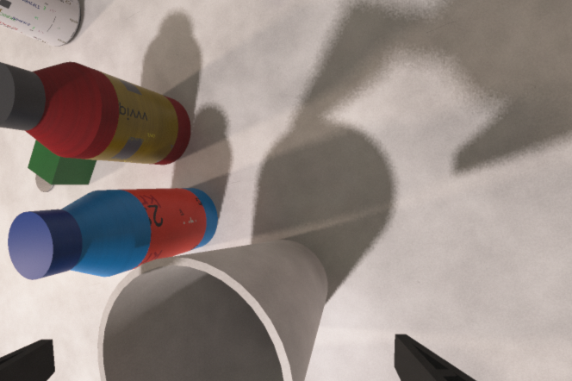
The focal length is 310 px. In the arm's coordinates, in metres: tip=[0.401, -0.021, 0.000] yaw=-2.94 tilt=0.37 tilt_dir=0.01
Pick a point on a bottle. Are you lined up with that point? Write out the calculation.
Bottle: pixel (111, 231)
Where the gripper would land: (303, 275)
Gap right in the picture ≈ -0.084 m
Gap up in the picture ≈ 0.027 m
Picture right, in the arm's axes = (cos(yaw), sin(yaw)) = (cos(-2.94), sin(-2.94)) = (-0.980, -0.200)
Picture up, in the arm's axes = (-sin(yaw), cos(yaw)) = (0.200, -0.980)
Move = gap right · picture right + gap up · picture up = -0.084 · (-0.980, -0.200) + 0.027 · (0.200, -0.980) = (0.088, -0.010) m
Target = tip + move = (0.401, -0.021) + (0.088, -0.010) = (0.489, -0.031) m
Distance to move = √(0.088² + (-0.010)²) = 0.089 m
Lined up (within 0.02 m)? 0.089 ≥ 0.02, so no
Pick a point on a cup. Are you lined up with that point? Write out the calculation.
Cup: pixel (213, 337)
Where the gripper would land: (303, 275)
Gap right in the picture ≈ -0.052 m
Gap up in the picture ≈ -0.037 m
Picture right, in the arm's axes = (cos(yaw), sin(yaw)) = (cos(-2.94), sin(-2.94)) = (-0.980, -0.200)
Picture up, in the arm's axes = (-sin(yaw), cos(yaw)) = (0.200, -0.980)
Move = gap right · picture right + gap up · picture up = -0.052 · (-0.980, -0.200) + (-0.037) · (0.200, -0.980) = (0.044, 0.047) m
Target = tip + move = (0.401, -0.021) + (0.044, 0.047) = (0.445, 0.026) m
Distance to move = √(0.044² + 0.047²) = 0.064 m
Lined up (within 0.02 m)? 0.064 ≥ 0.02, so no
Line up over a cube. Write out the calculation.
Cube: pixel (59, 167)
Where the gripper would land: (303, 275)
Gap right in the picture ≈ -0.206 m
Gap up in the picture ≈ 0.065 m
Picture right, in the arm's axes = (cos(yaw), sin(yaw)) = (cos(-2.94), sin(-2.94)) = (-0.980, -0.200)
Picture up, in the arm's axes = (-sin(yaw), cos(yaw)) = (0.200, -0.980)
Move = gap right · picture right + gap up · picture up = -0.206 · (-0.980, -0.200) + 0.065 · (0.200, -0.980) = (0.215, -0.023) m
Target = tip + move = (0.401, -0.021) + (0.215, -0.023) = (0.616, -0.044) m
Distance to move = √(0.215² + (-0.023)²) = 0.216 m
Lined up before the move (within 0.02 m)? 0.216 ≥ 0.02, so no
